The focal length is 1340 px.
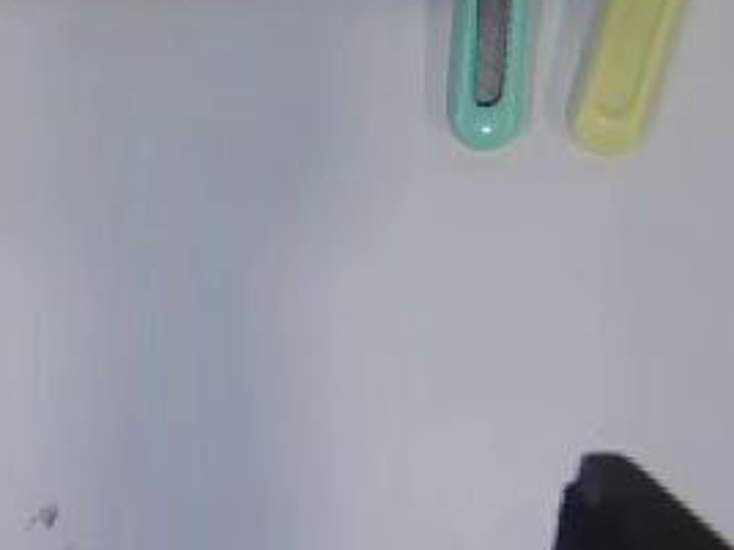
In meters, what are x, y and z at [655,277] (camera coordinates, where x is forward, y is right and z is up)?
(0.304, 0.063, 0.000)

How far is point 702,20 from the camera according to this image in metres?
0.294

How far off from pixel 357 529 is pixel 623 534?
0.218 meters

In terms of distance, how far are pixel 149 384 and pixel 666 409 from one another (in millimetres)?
117

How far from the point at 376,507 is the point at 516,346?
0.050m

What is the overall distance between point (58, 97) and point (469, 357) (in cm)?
11.0

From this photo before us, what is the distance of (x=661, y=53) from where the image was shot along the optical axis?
0.289m

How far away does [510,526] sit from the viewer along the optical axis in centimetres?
31.4

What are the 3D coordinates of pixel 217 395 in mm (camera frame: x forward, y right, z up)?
(310, -35, -28)

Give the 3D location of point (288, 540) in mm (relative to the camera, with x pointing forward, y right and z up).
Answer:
(316, -18, -62)

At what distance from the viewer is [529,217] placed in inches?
11.89

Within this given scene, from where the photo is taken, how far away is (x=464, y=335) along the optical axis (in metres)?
0.307

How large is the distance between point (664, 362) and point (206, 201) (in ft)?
0.355

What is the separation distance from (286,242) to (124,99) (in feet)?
0.160

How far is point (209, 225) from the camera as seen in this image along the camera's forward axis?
304mm

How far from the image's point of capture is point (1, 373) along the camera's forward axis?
31.1 cm

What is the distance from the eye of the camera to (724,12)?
29.3cm

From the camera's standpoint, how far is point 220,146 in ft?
0.986
